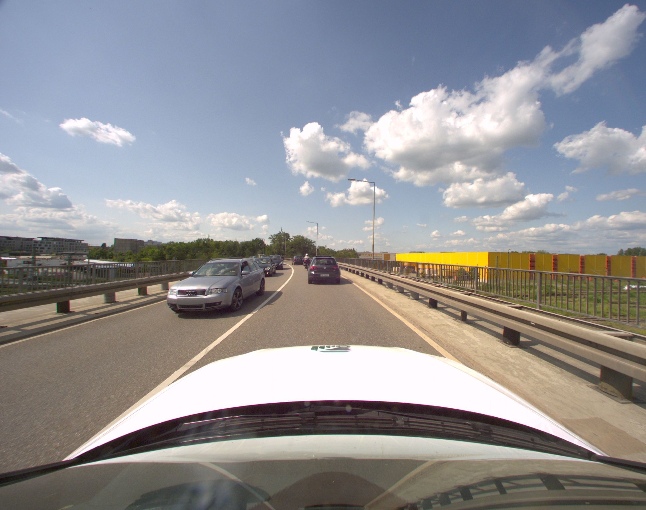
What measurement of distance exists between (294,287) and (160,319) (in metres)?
6.02

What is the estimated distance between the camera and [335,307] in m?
7.15

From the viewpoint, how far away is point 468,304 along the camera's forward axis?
4.48 metres

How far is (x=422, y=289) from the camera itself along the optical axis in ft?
21.3

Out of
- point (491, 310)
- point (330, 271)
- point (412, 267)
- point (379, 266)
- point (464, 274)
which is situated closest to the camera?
point (491, 310)

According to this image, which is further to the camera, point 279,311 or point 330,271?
point 330,271

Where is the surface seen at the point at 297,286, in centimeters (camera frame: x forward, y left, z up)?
(1226, 153, -162)

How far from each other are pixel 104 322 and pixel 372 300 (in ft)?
23.9

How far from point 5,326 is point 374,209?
2242cm

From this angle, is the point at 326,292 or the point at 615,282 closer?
the point at 615,282

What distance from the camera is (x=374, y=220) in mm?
23525

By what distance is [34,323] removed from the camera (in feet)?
17.8

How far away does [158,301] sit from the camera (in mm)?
8494

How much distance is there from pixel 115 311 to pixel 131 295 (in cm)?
252

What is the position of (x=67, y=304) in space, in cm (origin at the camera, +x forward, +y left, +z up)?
(621, 669, -130)

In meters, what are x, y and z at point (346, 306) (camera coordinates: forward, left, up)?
(7.20, -0.55, -1.55)

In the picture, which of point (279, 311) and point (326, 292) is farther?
point (326, 292)

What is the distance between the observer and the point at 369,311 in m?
6.52

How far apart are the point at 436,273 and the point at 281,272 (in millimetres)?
13765

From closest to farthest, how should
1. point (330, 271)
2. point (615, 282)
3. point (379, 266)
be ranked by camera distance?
1. point (615, 282)
2. point (330, 271)
3. point (379, 266)

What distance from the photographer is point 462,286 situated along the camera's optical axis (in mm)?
9613

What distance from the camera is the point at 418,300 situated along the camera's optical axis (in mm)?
7448

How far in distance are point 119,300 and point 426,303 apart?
982 cm
